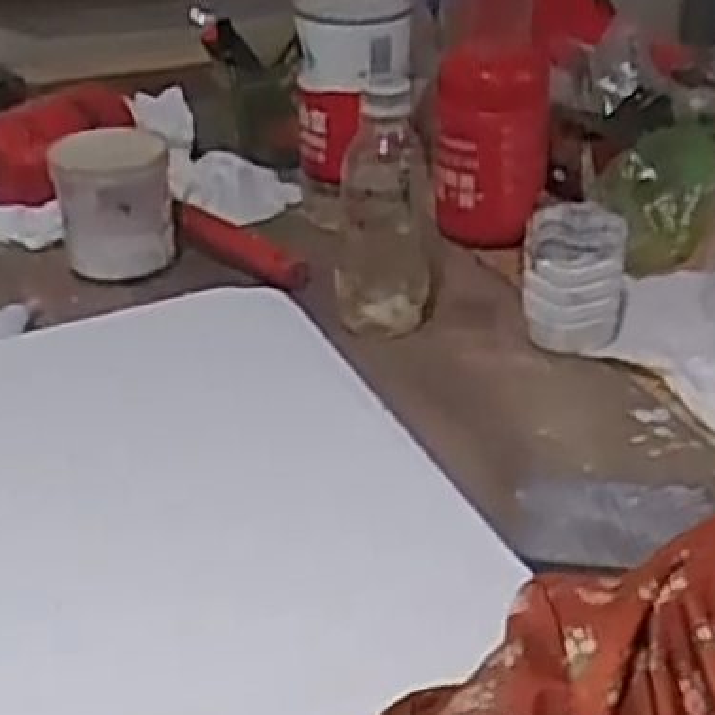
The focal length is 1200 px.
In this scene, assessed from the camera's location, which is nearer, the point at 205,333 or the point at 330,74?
the point at 205,333

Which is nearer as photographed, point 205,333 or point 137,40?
point 205,333

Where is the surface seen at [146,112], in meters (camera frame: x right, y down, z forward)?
(-0.181, -0.210, 1.041)

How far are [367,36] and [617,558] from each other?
0.428 metres

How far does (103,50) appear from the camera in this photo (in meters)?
1.290

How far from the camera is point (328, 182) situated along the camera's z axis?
0.916m

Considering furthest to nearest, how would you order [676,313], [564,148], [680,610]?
[564,148] → [676,313] → [680,610]

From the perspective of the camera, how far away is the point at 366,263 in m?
0.753

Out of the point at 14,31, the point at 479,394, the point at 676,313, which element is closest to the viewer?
the point at 479,394

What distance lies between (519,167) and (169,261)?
0.853 feet

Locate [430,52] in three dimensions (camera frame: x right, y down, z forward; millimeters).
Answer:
(58, -243, 964)

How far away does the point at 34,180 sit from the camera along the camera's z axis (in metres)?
0.926

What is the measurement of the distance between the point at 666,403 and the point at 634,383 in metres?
0.025

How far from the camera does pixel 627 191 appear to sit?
0.867 meters

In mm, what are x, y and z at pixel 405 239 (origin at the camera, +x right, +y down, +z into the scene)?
(30, -73, 741)

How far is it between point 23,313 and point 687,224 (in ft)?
1.531

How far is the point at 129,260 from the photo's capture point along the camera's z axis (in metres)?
0.856

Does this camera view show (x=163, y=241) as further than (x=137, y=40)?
No

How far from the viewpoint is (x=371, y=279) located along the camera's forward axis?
766 mm

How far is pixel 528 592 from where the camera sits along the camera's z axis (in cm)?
34.3

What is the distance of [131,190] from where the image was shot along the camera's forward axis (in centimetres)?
82.3

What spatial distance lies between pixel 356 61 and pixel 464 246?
0.524 ft

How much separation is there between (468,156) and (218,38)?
0.229m
